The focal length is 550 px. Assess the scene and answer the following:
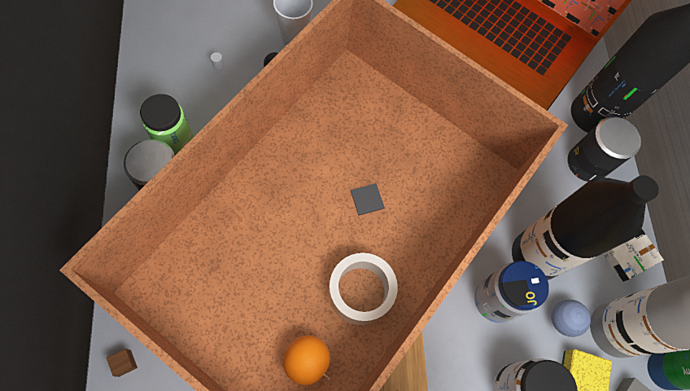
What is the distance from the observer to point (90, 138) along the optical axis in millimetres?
974

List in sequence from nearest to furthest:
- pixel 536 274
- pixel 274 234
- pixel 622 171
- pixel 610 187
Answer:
pixel 610 187 < pixel 536 274 < pixel 274 234 < pixel 622 171

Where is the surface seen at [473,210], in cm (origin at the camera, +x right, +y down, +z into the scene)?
(21.6, 2.5, 93.3)

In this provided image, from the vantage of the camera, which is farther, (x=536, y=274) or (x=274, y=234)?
(x=274, y=234)

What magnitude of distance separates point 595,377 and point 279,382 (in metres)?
0.468

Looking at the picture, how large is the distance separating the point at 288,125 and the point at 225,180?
146mm

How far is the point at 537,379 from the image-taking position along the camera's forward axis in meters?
0.729

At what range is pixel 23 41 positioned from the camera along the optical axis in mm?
741

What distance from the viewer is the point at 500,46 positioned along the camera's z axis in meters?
1.043

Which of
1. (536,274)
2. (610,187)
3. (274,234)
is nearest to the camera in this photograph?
(610,187)

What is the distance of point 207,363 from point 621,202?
60.5 cm

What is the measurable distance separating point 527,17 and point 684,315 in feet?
2.096

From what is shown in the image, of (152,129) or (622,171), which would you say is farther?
(622,171)

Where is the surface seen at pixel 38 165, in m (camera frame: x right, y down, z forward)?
(-0.430, -0.042, 0.775)

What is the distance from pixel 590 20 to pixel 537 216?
39.9 centimetres

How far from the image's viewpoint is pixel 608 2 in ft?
3.267

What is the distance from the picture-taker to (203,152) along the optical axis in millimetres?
794

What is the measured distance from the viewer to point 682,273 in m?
0.957

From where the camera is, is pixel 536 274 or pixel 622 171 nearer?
pixel 536 274

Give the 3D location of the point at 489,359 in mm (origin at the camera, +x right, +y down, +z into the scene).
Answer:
(223, 253, 854)

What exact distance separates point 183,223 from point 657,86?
0.774 m

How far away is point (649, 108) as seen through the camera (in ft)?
3.386

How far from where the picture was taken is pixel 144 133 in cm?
94.5
